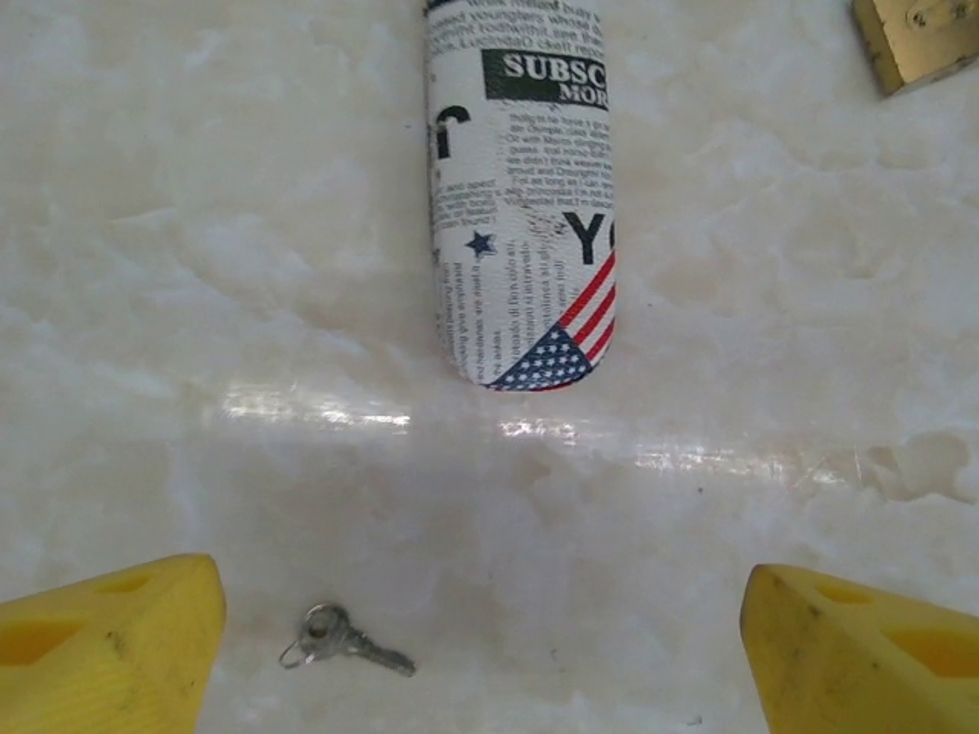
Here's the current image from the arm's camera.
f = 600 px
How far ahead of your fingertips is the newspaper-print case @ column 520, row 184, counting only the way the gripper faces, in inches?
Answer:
Approximately 4.7 inches
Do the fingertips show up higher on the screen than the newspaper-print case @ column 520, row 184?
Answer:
No
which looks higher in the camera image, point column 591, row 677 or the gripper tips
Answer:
The gripper tips
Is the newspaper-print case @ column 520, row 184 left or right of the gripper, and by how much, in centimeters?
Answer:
Right: 1.1 centimeters
